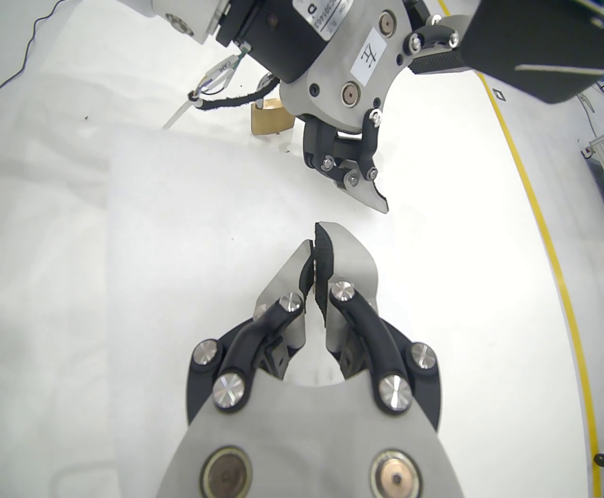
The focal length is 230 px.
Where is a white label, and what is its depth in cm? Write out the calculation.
Position in the image: (370, 54)
Edges: (357, 79), (380, 35)
Size in pixels = √((380 − 357)² + (79 − 35)²) = 50 px
True size ≈ 2.5 cm
Depth = focal length × true size / size in pixels = 230 × 2.5 / 50 = 11.5 cm
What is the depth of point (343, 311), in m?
0.084
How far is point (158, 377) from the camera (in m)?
0.150
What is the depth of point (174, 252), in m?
0.178
